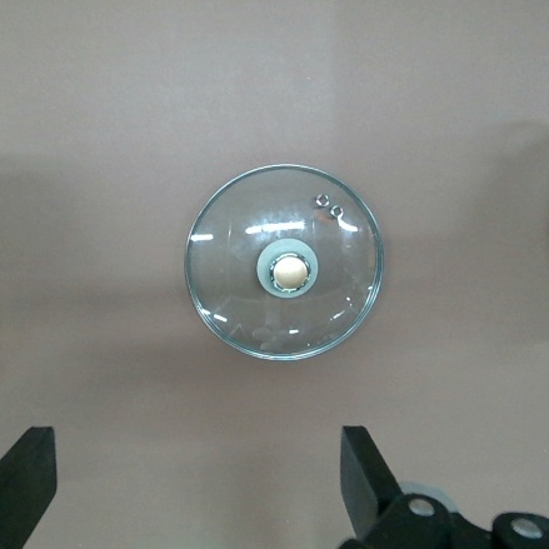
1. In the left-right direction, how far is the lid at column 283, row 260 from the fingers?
6.8 cm right.
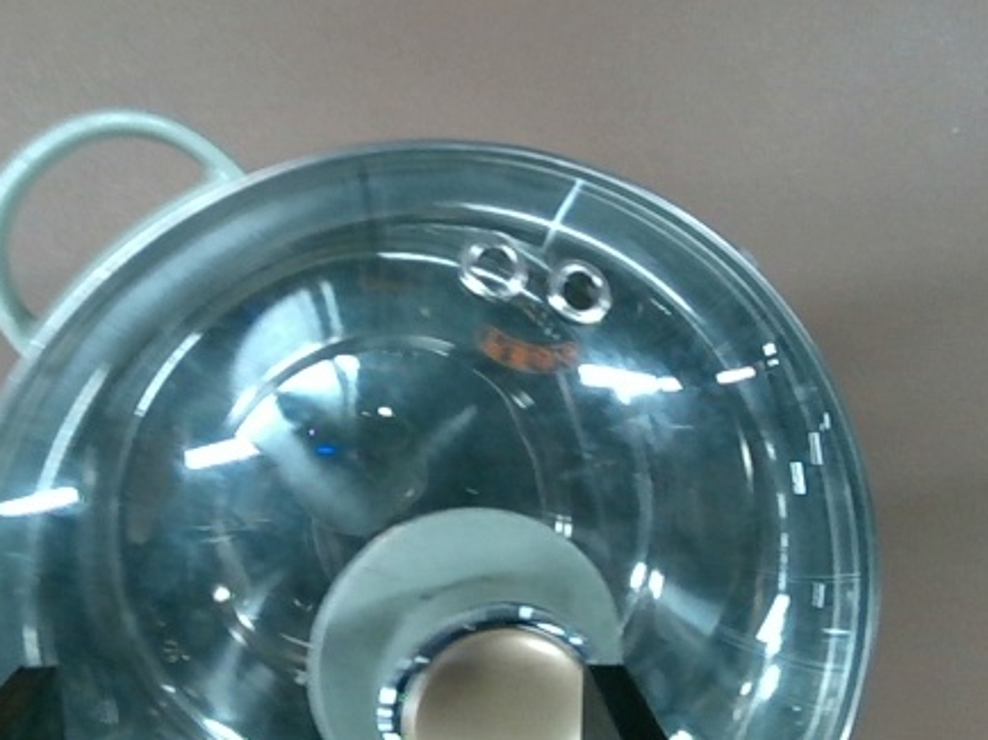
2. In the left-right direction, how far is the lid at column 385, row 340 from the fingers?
1.2 cm right.
